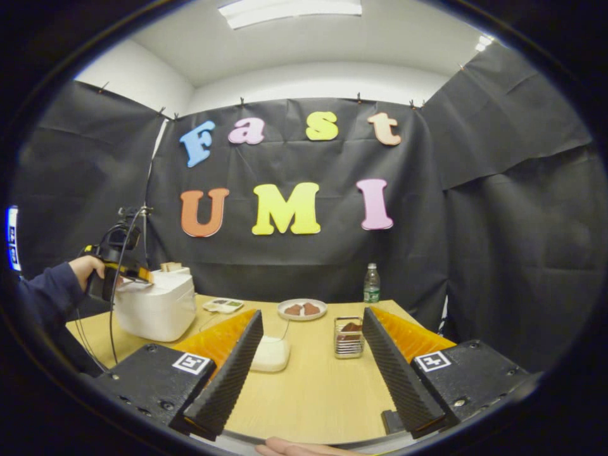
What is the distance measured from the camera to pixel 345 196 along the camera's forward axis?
105.4 centimetres

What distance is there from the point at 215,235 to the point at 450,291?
55.37 inches

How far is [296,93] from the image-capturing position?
1165 millimetres

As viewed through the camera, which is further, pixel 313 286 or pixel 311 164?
pixel 311 164

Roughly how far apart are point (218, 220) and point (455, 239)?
1340mm

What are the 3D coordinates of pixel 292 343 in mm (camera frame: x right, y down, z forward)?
(-36, 379, 493)

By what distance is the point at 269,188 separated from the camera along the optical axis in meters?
1.094

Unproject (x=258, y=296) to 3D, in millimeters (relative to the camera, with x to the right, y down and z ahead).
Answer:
(-245, 417, 1003)

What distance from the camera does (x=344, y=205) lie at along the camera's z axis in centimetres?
104.5

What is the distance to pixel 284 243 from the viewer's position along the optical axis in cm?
104.6

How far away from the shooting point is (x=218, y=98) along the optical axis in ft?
4.263

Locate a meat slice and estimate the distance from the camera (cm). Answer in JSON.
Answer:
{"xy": [351, 327], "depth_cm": 43.6}

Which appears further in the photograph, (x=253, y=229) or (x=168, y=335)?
(x=253, y=229)

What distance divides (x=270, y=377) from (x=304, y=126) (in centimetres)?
134.0

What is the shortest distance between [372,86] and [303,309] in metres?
1.800

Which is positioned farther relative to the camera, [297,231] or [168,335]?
[297,231]

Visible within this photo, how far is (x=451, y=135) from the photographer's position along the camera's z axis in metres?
0.803

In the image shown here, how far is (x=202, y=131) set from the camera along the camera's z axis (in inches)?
43.42
